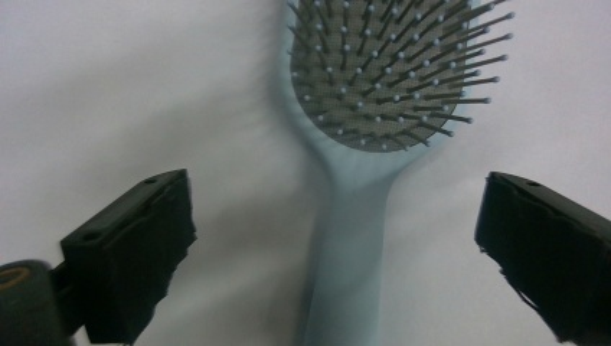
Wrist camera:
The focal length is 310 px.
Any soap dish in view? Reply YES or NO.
NO
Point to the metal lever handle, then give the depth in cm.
No metal lever handle visible
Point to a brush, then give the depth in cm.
360,144, 10.4 centimeters
